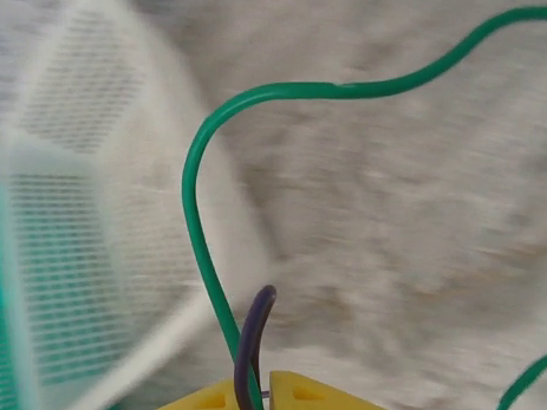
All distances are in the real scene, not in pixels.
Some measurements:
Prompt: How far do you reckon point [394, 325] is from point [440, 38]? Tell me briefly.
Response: ~185 millimetres

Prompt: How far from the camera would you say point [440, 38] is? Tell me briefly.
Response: It's about 301 millimetres away.

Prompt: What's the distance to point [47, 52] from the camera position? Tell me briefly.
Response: Depth: 458 millimetres.

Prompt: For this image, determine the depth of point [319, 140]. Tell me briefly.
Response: About 351 millimetres.

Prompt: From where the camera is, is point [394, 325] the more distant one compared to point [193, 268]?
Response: Nope.

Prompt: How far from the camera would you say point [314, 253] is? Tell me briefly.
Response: Estimated at 337 millimetres.

